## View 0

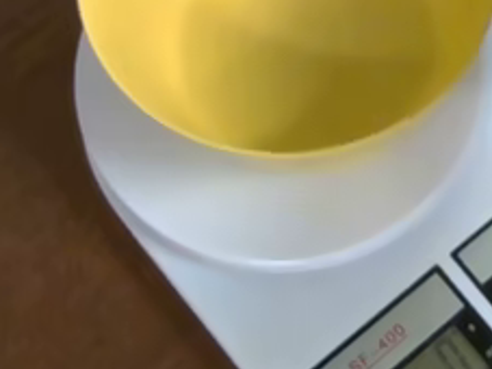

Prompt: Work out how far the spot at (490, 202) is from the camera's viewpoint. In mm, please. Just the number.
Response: 235

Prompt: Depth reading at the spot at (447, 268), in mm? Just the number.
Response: 232

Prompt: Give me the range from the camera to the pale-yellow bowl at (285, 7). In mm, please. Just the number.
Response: 255

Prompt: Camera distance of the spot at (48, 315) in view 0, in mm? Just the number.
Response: 280

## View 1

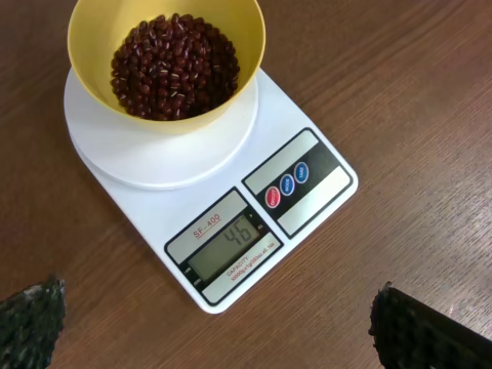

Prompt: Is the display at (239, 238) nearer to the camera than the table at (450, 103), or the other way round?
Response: display

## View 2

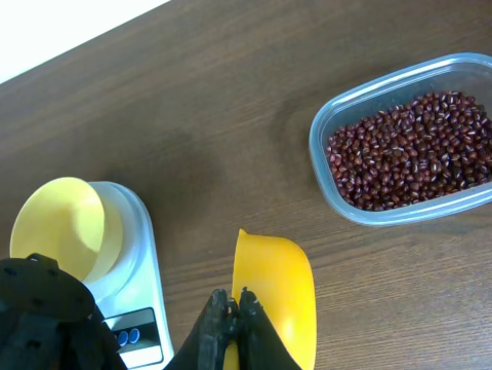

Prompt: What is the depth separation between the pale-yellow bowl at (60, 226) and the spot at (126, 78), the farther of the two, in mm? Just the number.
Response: 99

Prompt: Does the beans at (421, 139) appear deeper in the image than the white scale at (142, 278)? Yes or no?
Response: No

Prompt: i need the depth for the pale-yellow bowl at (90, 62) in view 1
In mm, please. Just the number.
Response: 211

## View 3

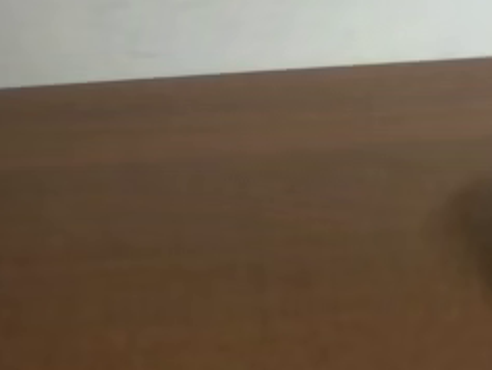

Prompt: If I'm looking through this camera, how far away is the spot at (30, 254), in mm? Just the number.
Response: 398

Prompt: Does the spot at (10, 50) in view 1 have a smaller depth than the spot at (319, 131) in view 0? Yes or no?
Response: No

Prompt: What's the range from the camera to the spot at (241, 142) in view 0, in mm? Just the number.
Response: 242

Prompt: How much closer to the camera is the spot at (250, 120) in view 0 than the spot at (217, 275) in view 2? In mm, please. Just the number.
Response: 110

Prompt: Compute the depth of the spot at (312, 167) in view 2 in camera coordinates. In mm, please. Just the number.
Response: 356

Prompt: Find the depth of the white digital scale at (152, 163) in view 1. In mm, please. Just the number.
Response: 230

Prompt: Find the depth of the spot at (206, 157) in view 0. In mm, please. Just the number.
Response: 245

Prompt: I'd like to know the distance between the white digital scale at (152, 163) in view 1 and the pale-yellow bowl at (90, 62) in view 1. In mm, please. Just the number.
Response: 77

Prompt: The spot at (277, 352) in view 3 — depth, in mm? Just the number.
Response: 329

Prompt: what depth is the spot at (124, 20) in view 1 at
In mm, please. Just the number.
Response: 229

